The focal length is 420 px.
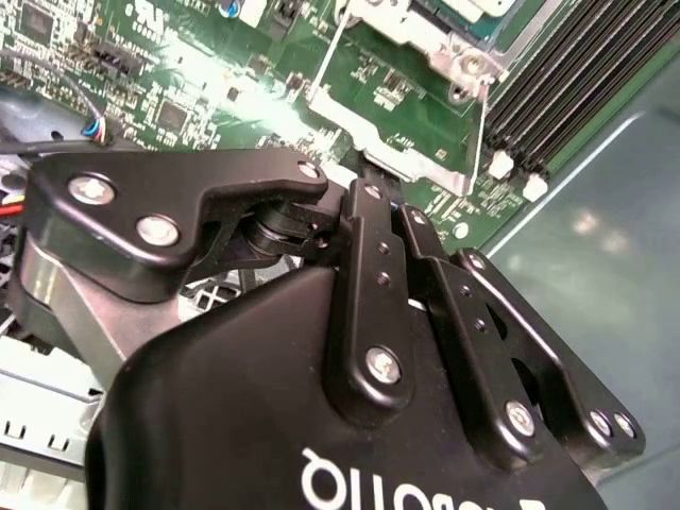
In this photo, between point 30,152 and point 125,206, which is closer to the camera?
point 125,206

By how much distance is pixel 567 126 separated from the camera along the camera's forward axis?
179 millimetres

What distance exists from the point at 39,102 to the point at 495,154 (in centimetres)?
21.0

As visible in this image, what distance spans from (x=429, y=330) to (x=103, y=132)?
15.4cm

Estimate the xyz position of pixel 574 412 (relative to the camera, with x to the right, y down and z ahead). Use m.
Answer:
(0.052, 0.035, 0.092)

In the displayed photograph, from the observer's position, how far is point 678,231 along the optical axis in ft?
0.450

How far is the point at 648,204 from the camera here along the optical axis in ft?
0.491

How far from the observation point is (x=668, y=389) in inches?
11.59

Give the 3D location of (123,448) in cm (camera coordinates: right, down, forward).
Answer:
(-2.7, 2.4, 5.2)

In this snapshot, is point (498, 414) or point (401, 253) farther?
point (401, 253)

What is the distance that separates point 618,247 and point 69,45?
0.234m

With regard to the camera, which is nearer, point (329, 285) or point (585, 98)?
point (329, 285)

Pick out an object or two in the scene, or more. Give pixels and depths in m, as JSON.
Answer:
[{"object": "green motherboard", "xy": [214, 85], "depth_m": 0.177}]

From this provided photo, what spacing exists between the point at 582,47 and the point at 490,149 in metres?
0.050

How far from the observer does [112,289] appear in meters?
0.072

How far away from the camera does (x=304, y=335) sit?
0.076 meters

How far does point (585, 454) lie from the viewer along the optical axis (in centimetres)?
8.9

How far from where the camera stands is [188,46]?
168mm
